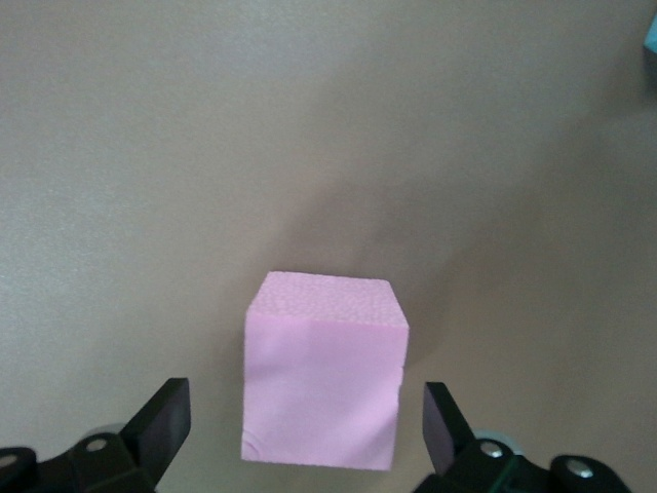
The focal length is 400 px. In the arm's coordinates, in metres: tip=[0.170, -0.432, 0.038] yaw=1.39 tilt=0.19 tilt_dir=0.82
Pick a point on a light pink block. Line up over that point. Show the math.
Light pink block: pixel (323, 371)
Where the gripper would land: (306, 401)
Offset right in the picture ≈ 0.005 m
Offset up in the picture ≈ 0.021 m
Picture right, in the arm's axes = (cos(yaw), sin(yaw)) = (cos(1.39), sin(1.39)) = (0.180, 0.984)
Picture up, in the arm's axes = (-sin(yaw), cos(yaw)) = (-0.984, 0.180)
Move = offset right · picture right + offset up · picture up = 0.005 · (0.180, 0.984) + 0.021 · (-0.984, 0.180) = (-0.020, 0.009) m
New position = tip + move = (0.170, -0.432) + (-0.020, 0.009) = (0.150, -0.423) m
Distance to move = √((-0.020)² + 0.009²) = 0.022 m
Already lined up (within 0.02 m)? 0.022 ≥ 0.02, so no
